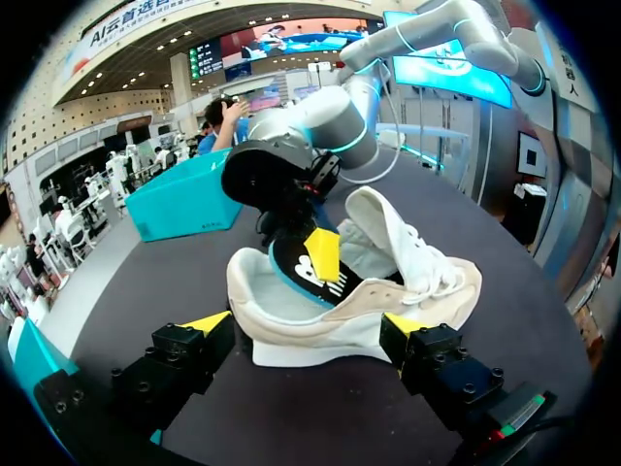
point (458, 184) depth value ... 2.12 m
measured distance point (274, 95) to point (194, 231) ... 6.67 m
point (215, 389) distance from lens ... 0.16 m
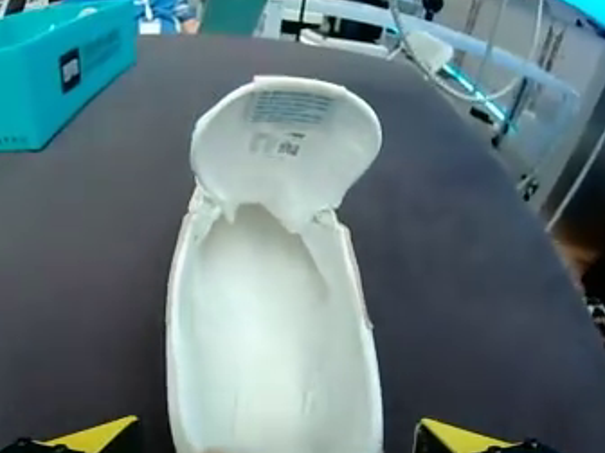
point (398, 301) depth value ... 0.29 m
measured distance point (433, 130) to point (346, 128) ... 0.49 m
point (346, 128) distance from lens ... 0.15 m
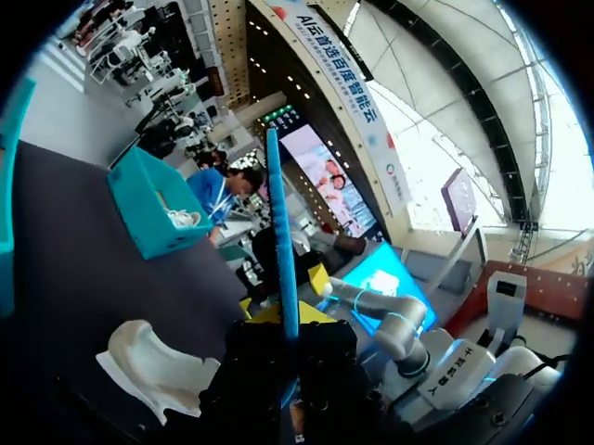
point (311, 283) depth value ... 0.21 m
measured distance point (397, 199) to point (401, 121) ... 2.74 m
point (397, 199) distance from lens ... 6.22 m
